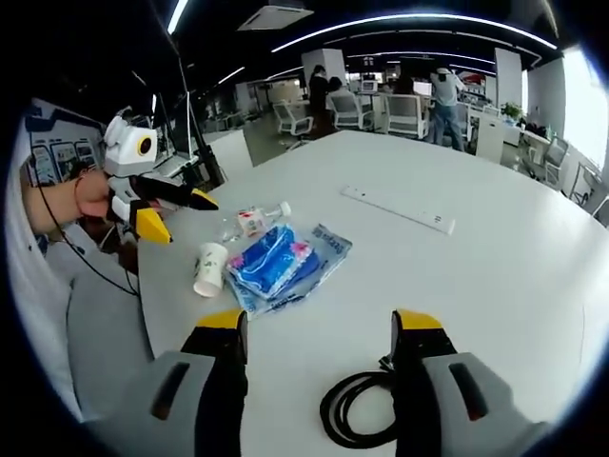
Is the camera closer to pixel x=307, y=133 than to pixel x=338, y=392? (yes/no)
no
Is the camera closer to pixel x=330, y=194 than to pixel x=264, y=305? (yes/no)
no
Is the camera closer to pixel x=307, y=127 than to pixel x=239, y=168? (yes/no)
no
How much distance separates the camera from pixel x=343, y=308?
The z-distance from the camera to pixel x=343, y=308 is 27.2 cm.
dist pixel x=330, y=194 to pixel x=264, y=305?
The real-world distance between pixel x=330, y=194 and pixel x=264, y=305 is approximately 33.8 cm.
